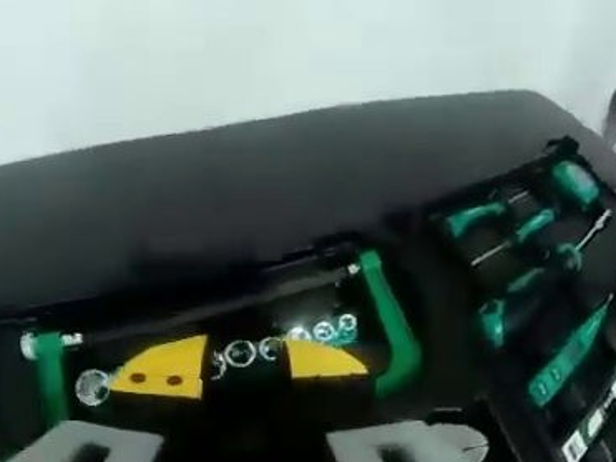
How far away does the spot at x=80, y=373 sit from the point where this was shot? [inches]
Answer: It's 4.8 inches away.
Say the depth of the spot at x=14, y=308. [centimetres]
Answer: Its depth is about 13.0 centimetres.
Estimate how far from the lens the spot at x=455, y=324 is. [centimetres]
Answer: Looks like 16.6 centimetres.
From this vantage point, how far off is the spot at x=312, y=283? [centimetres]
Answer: About 17.5 centimetres.
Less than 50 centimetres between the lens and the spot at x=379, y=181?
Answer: Yes.
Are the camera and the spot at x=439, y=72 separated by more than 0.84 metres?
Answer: No.
